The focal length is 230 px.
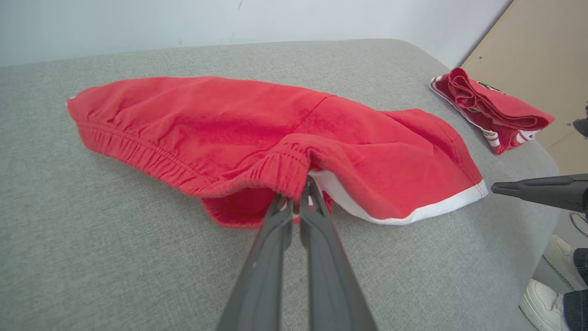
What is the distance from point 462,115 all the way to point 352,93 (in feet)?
0.635

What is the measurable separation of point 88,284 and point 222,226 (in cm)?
7.6

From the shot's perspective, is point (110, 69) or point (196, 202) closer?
point (196, 202)

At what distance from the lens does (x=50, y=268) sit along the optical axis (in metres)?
0.113

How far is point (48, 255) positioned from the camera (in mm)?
116

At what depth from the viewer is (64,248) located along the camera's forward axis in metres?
0.120

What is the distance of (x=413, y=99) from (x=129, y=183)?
35.4 cm

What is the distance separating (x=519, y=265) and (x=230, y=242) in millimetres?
302

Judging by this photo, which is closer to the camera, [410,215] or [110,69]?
[410,215]

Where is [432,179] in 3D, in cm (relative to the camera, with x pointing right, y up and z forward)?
(14.2, -2.1, 22.4)

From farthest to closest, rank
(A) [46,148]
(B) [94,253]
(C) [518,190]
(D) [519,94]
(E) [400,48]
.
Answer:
(D) [519,94] > (E) [400,48] > (C) [518,190] > (A) [46,148] > (B) [94,253]

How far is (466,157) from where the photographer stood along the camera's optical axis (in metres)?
0.255

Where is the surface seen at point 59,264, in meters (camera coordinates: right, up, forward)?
(-0.130, -0.058, 0.115)

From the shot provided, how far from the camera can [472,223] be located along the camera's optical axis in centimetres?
22.5

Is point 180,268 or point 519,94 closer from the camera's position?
point 180,268

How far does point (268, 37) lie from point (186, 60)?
30.4 centimetres

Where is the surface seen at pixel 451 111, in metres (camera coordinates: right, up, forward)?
(0.246, 0.073, 0.339)

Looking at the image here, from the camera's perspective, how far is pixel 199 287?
12.8 cm

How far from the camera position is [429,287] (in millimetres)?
174

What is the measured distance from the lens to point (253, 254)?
63mm

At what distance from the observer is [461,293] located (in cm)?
18.2

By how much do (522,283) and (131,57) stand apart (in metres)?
0.493

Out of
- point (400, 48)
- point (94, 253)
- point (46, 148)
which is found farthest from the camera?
point (400, 48)
